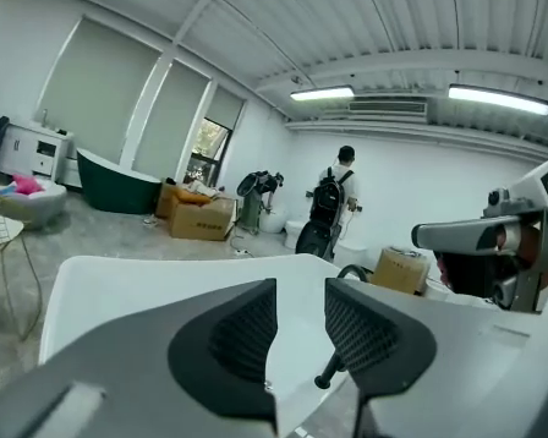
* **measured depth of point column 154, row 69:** 2.12 m
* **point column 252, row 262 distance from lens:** 1.03 m
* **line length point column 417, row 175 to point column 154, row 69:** 4.58 m
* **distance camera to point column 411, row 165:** 2.48 m
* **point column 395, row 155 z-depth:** 2.67 m
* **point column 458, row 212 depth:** 1.97 m
